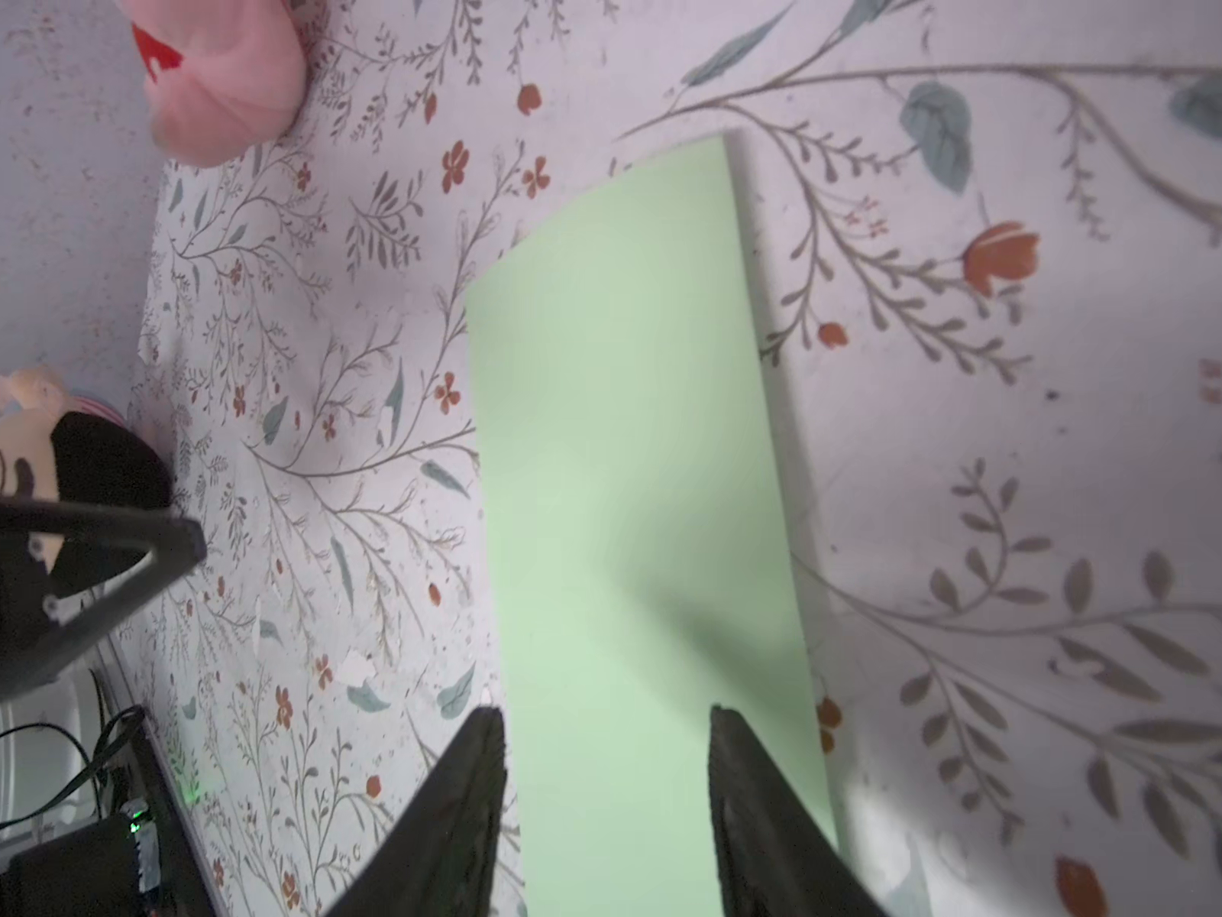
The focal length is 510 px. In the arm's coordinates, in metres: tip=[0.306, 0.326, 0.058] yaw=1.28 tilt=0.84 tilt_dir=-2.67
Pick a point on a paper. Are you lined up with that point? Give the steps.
Paper: pixel (638, 545)
Spot straight below the gripper: (698, 680)
Gap right in the picture ~ -0.016 m
Gap up in the picture ~ 0.030 m
Picture right, in the arm's axes = (cos(yaw), sin(yaw)) = (cos(1.28), sin(1.28)) = (0.287, 0.958)
Picture up, in the arm's axes = (-sin(yaw), cos(yaw)) = (-0.958, 0.287)
Move = gap right * picture right + gap up * picture up = -0.016 * (0.287, 0.958) + 0.030 * (-0.958, 0.287) = (-0.033, -0.007) m
New position = tip + move = (0.306, 0.326) + (-0.033, -0.007) = (0.273, 0.319) m
Distance to move = sqrt((-0.033)**2 + (-0.007)**2) = 0.034 m
Lined up (within 0.02 m)? 0.034 >= 0.02, so no
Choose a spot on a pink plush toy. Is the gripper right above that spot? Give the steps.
Pink plush toy: pixel (221, 49)
Spot straight below the gripper: (698, 680)
Gap right in the picture ~ -0.196 m
Gap up in the picture ~ 0.225 m
Picture right, in the arm's axes = (cos(yaw), sin(yaw)) = (cos(1.28), sin(1.28)) = (0.287, 0.958)
Picture up, in the arm's axes = (-sin(yaw), cos(yaw)) = (-0.958, 0.287)
Move = gap right * picture right + gap up * picture up = -0.196 * (0.287, 0.958) + 0.225 * (-0.958, 0.287) = (-0.272, -0.123) m
New position = tip + move = (0.306, 0.326) + (-0.272, -0.123) = (0.034, 0.203) m
Distance to move = sqrt((-0.272)**2 + (-0.123)**2) = 0.299 m
Lined up (within 0.02 m)? 0.299 >= 0.02, so no
